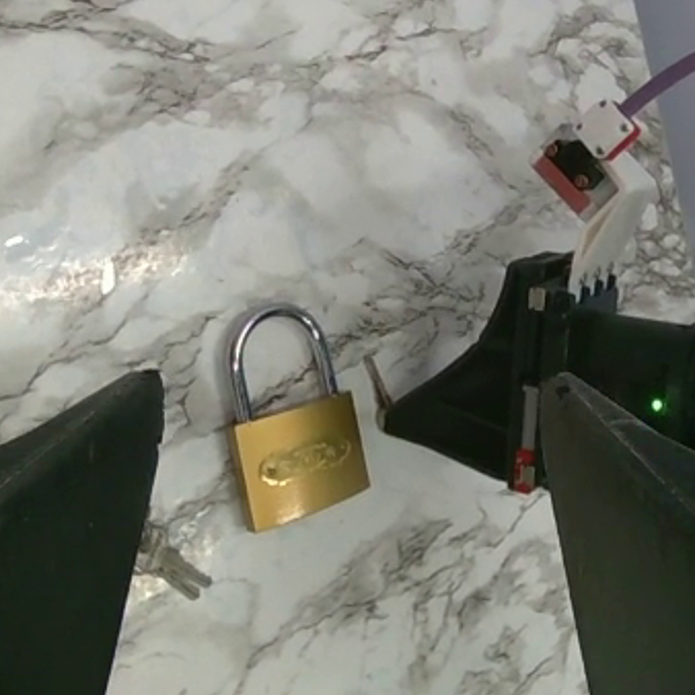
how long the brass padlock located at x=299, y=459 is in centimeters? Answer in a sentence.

The estimated length of the brass padlock located at x=299, y=459 is 9.9 cm.

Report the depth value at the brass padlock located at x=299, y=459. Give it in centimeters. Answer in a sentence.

The range from the camera to the brass padlock located at x=299, y=459 is 37.6 cm.

